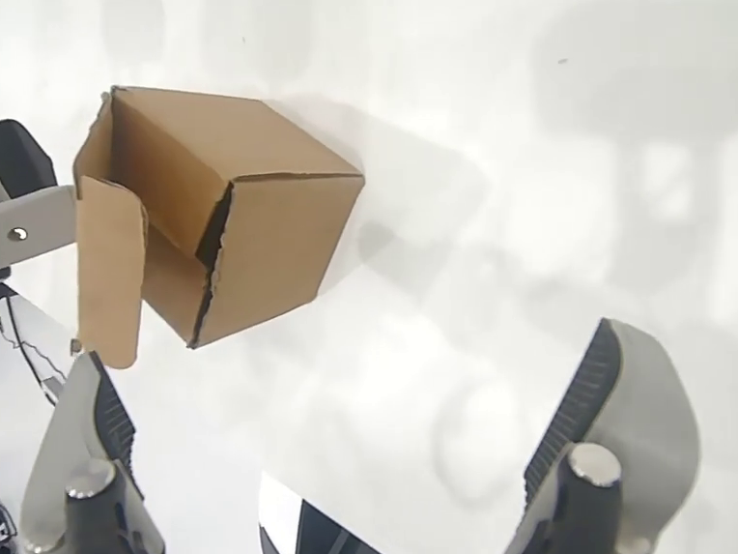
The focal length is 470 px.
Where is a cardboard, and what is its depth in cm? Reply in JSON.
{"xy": [213, 213], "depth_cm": 16.4}
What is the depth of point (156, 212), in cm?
18.3
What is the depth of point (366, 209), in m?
0.221
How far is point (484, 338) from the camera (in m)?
0.204
